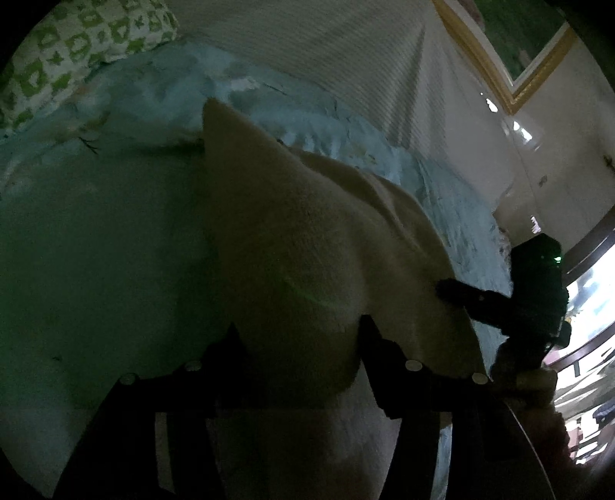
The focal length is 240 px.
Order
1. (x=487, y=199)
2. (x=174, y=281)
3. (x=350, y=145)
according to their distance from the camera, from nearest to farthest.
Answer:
(x=174, y=281)
(x=350, y=145)
(x=487, y=199)

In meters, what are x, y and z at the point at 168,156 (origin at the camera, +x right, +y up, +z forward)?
(-0.119, 0.089, 0.170)

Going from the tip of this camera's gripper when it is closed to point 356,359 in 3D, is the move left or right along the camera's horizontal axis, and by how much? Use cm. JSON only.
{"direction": "right", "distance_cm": 2.6}

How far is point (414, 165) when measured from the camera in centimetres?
48.5

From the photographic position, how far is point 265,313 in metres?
0.108

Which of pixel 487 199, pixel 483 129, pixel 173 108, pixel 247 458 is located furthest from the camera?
pixel 487 199

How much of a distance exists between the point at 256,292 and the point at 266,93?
0.318 m

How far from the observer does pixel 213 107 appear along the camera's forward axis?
0.479 ft

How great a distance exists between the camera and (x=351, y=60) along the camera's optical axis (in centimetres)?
33.5

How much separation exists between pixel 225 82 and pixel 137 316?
0.303 meters

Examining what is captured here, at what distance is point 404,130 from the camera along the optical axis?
476 millimetres

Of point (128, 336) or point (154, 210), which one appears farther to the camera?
point (154, 210)

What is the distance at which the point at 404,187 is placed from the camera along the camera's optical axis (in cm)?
42.5

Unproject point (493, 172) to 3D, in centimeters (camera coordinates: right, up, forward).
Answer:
(69.9, 31.5, 62.9)

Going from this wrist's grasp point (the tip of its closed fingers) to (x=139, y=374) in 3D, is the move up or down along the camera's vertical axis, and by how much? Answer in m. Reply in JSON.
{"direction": "down", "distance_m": 0.029}

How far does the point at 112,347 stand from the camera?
0.093 m

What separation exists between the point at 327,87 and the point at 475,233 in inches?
21.25

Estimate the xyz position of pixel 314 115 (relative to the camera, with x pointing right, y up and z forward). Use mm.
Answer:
(16, 222, 321)

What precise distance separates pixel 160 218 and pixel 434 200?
20.32 inches

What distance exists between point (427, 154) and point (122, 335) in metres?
0.704

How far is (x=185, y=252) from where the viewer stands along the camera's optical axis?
5.74 inches

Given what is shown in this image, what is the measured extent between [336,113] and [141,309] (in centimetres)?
40.8

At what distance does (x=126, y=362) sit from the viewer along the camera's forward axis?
0.094m

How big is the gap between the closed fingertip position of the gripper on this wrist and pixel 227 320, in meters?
0.050

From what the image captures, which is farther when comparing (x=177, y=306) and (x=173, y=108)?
(x=173, y=108)

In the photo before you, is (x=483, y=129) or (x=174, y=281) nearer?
(x=174, y=281)

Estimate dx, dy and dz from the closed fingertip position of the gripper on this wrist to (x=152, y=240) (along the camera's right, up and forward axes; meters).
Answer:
(-0.101, 0.047, 0.006)
